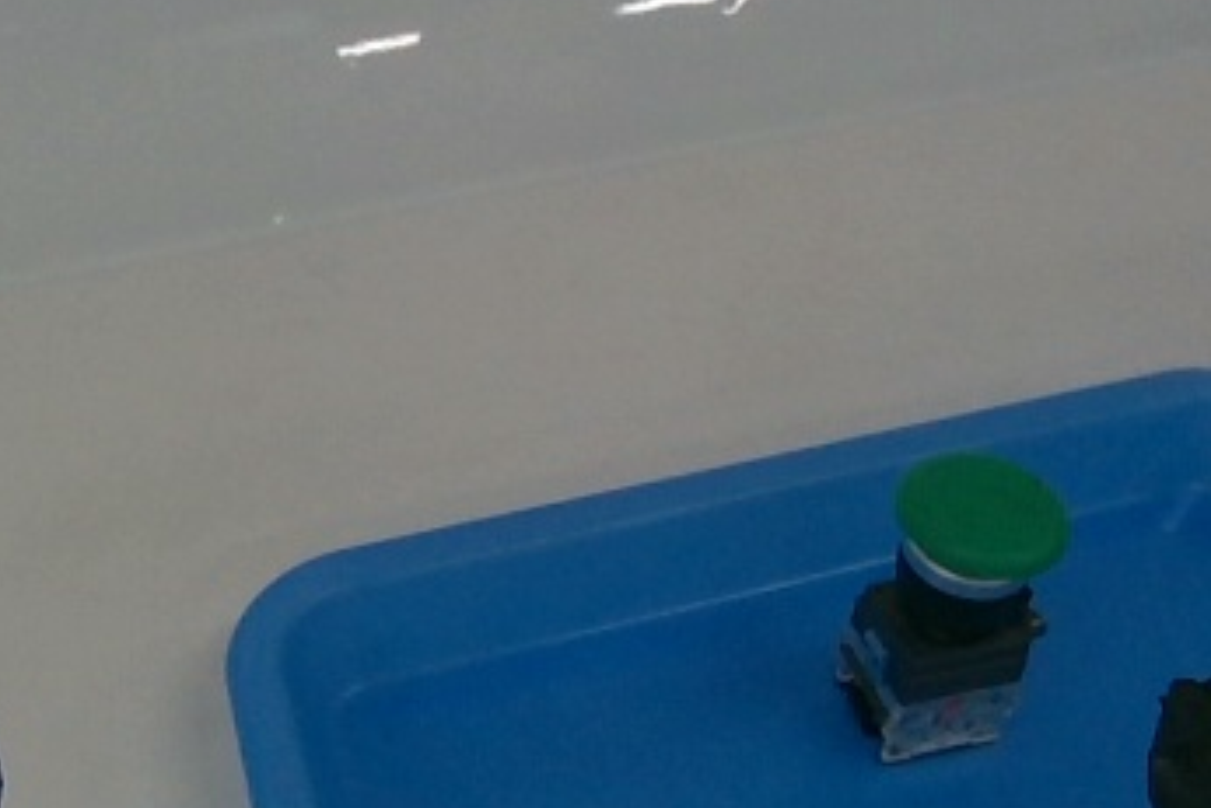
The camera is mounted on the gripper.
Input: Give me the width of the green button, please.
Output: 3.7 cm
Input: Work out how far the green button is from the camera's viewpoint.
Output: 31.1 cm
